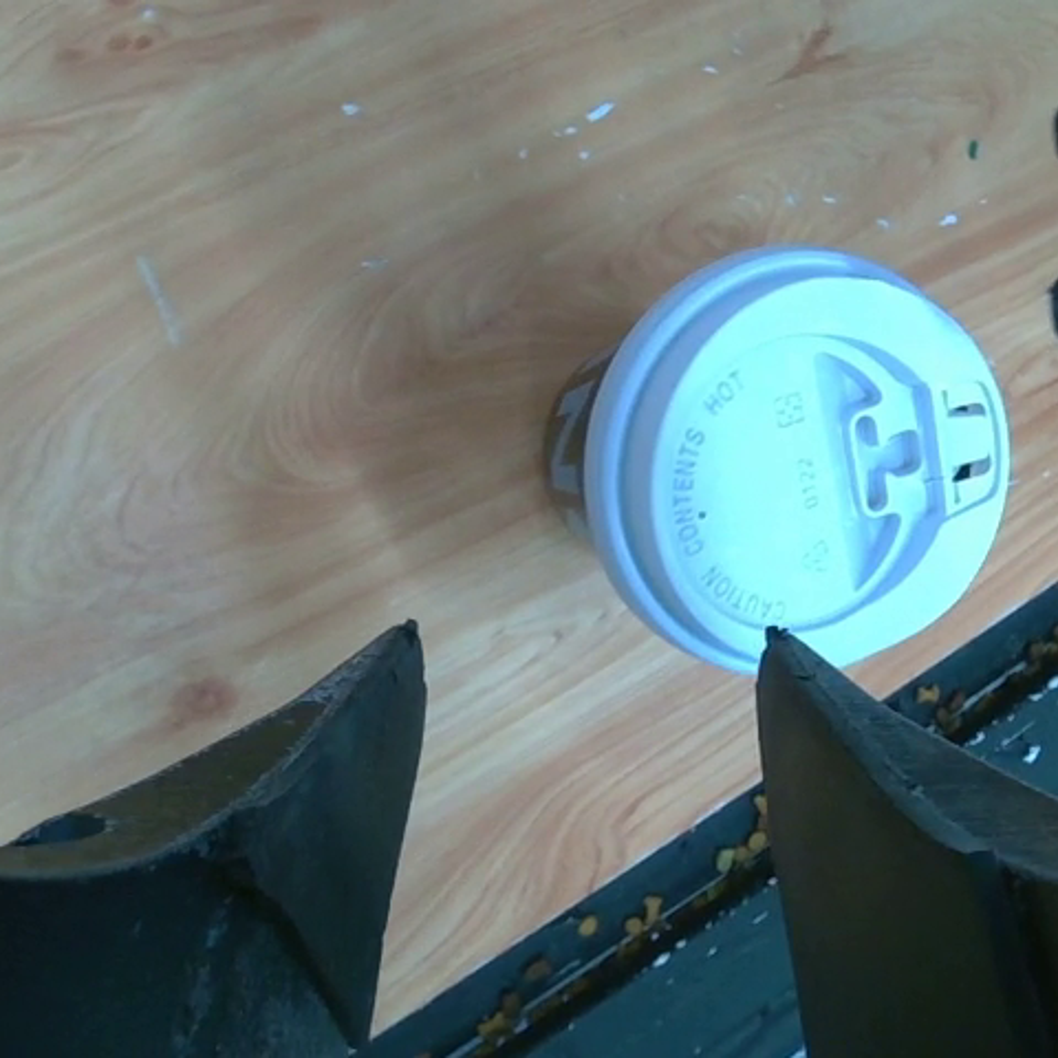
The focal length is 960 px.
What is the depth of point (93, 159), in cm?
23.2
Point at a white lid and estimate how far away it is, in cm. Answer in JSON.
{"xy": [799, 435], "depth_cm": 18.8}
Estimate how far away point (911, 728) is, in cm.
10.5
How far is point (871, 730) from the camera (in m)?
0.103
